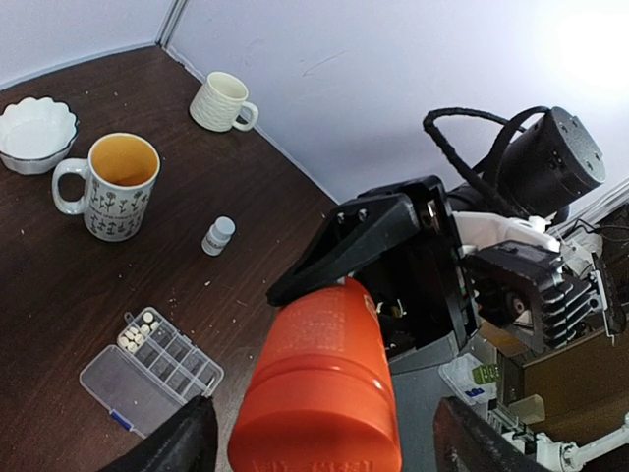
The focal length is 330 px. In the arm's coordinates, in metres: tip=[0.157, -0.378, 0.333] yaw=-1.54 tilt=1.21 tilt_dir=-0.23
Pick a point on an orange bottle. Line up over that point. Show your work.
Orange bottle: at (317, 413)
Going straight down, the gripper lands at: (327, 417)
Gap right in the picture: about -0.015 m
Gap up in the picture: about -0.004 m
Picture right, in the arm's axes = (cos(yaw), sin(yaw)) = (cos(-1.54), sin(-1.54)) = (0.031, -1.000)
Picture up, in the arm's axes = (-sin(yaw), cos(yaw)) = (1.000, 0.031)
Move = gap right * picture right + gap up * picture up = -0.015 * (0.031, -1.000) + (-0.004) * (1.000, 0.031) = (-0.004, 0.015) m
New position = tip + move = (0.157, -0.378) + (-0.004, 0.015) = (0.153, -0.363) m
Distance to move = sqrt((-0.004)^2 + 0.015^2) = 0.016 m
Lined up before moving (within 0.02 m)? 0.016 < 0.02, so yes
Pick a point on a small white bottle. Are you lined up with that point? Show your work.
Small white bottle: at (221, 231)
Going straight down, the gripper lands at: (327, 417)
Gap right in the picture: about 0.005 m, after correcting for the viewing angle (in raw pixels, the point is left of the landing spot)
Gap up in the picture: about 0.276 m
Picture right, in the arm's axes = (cos(yaw), sin(yaw)) = (cos(-1.54), sin(-1.54)) = (0.031, -1.000)
Picture up, in the arm's axes = (-sin(yaw), cos(yaw)) = (1.000, 0.031)
Move = gap right * picture right + gap up * picture up = 0.005 * (0.031, -1.000) + 0.276 * (1.000, 0.031) = (0.276, 0.004) m
New position = tip + move = (0.157, -0.378) + (0.276, 0.004) = (0.433, -0.374) m
Distance to move = sqrt(0.276^2 + 0.004^2) = 0.276 m
Lined up (within 0.02 m)? 0.276 >= 0.02, so no
